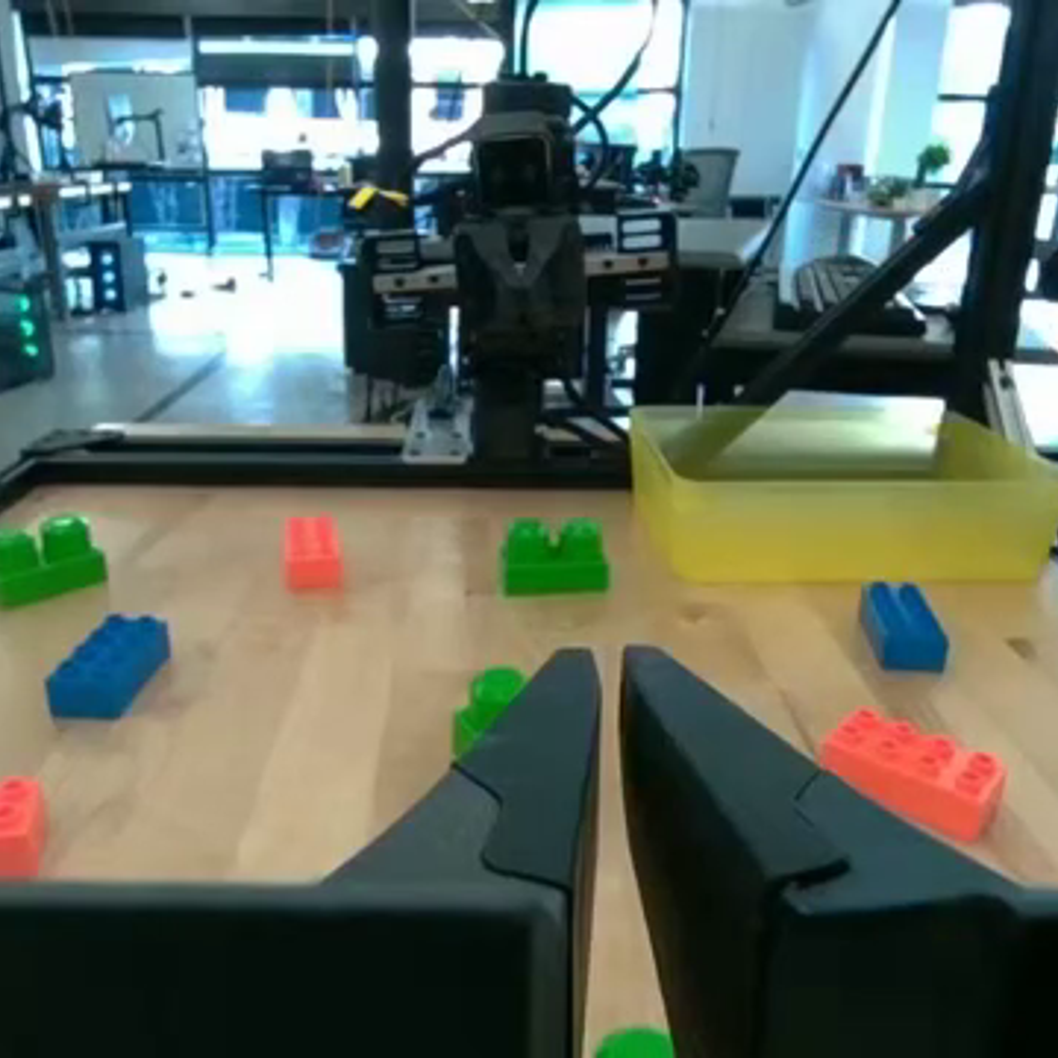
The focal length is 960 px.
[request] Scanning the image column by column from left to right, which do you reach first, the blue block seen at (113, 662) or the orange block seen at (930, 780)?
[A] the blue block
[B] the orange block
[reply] A
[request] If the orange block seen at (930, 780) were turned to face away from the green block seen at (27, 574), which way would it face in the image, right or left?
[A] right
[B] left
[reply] A
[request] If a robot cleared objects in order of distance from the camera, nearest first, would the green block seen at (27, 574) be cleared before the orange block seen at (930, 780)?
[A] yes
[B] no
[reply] B
